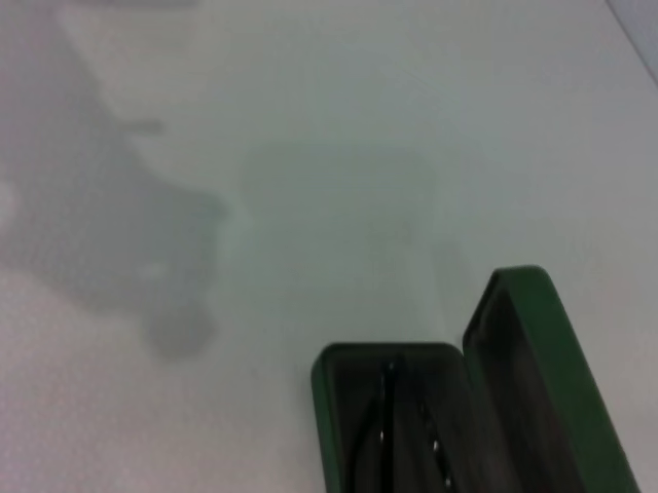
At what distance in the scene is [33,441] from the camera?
8.25 inches

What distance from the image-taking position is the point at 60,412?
0.217m

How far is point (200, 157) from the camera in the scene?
0.983ft

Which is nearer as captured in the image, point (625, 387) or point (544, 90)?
point (625, 387)

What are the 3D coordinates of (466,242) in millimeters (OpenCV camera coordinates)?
(69, -3, 329)

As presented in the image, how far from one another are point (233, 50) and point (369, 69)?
0.084 m

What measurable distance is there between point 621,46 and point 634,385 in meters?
0.309

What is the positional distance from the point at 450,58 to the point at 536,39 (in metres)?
0.094

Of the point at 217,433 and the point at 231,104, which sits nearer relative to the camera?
the point at 217,433

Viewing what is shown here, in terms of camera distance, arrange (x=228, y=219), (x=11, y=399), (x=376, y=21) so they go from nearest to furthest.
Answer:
(x=11, y=399)
(x=228, y=219)
(x=376, y=21)

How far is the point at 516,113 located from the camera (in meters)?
0.408

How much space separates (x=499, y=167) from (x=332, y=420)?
20.2 centimetres

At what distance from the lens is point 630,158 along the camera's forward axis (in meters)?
0.424

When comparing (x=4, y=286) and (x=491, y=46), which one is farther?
(x=491, y=46)

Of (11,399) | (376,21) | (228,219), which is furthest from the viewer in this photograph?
(376,21)

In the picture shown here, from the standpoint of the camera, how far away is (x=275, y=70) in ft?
1.151

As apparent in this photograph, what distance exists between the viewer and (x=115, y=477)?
0.211 m

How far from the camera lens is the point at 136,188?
0.912 feet

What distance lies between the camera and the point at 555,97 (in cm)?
43.4

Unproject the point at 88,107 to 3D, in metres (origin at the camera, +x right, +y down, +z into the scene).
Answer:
(-0.115, -0.066, 0.293)

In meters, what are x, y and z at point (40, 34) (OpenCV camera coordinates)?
(-0.144, -0.104, 0.307)

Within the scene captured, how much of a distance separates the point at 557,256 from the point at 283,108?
0.565 ft
